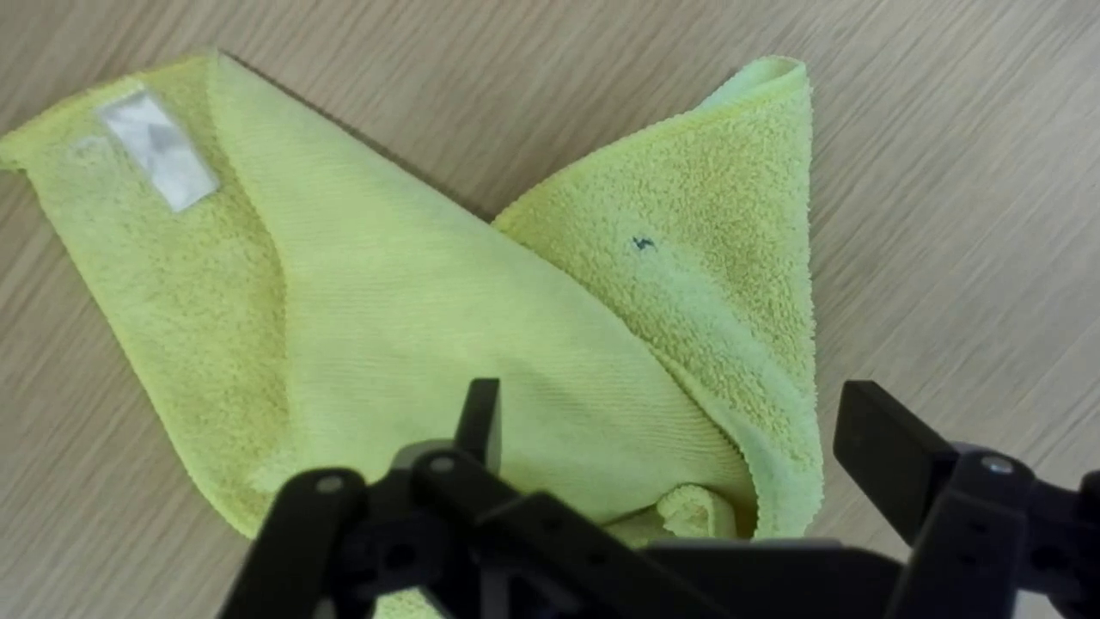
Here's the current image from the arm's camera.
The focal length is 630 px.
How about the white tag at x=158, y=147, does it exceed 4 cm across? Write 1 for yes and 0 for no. 0
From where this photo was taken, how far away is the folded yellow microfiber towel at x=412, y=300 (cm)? 18.7 cm
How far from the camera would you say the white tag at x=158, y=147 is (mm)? 201 mm
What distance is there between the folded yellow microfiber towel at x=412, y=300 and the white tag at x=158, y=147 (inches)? 3.8 in
